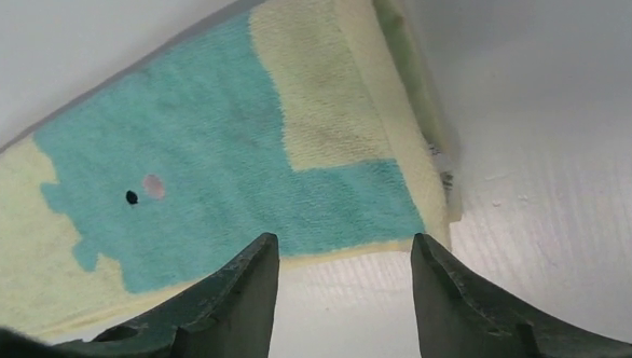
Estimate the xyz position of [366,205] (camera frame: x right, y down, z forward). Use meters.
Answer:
(0.023, 0.012, 0.207)

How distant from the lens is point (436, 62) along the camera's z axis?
0.19 meters

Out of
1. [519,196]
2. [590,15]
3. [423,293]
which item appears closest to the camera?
[423,293]

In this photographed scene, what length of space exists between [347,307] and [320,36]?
5.47 inches

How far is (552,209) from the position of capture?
0.606ft

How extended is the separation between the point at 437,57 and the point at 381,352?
0.15 meters

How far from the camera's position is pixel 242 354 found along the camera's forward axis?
0.10 metres

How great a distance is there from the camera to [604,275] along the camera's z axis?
0.18m

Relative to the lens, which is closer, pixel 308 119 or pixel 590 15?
pixel 590 15

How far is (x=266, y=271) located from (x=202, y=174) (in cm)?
13.2

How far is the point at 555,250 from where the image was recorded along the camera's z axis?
189mm

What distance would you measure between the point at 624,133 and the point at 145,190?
0.23 m

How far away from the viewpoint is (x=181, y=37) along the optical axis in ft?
0.77

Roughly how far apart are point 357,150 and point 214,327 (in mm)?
134

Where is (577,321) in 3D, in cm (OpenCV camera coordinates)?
(11.5, 6.3, 19.5)

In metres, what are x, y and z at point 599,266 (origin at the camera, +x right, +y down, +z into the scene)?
(0.118, 0.037, 0.184)

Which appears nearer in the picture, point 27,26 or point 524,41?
point 524,41

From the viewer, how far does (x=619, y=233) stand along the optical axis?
176 millimetres

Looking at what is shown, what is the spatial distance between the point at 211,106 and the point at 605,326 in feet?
0.67

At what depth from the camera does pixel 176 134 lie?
242mm

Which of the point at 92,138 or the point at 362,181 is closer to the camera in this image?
the point at 362,181

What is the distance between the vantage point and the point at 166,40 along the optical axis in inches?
9.44

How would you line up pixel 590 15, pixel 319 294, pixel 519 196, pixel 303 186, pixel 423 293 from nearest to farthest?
pixel 423 293
pixel 590 15
pixel 519 196
pixel 303 186
pixel 319 294
